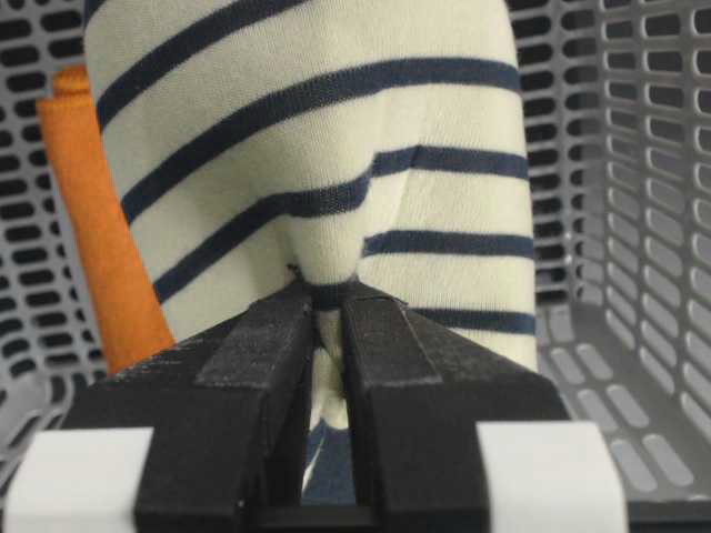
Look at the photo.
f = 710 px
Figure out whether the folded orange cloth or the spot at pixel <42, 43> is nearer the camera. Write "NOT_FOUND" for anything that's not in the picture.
Should be the folded orange cloth.

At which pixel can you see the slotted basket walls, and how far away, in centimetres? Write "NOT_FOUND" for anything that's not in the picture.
<644, 222>, 35.2 cm

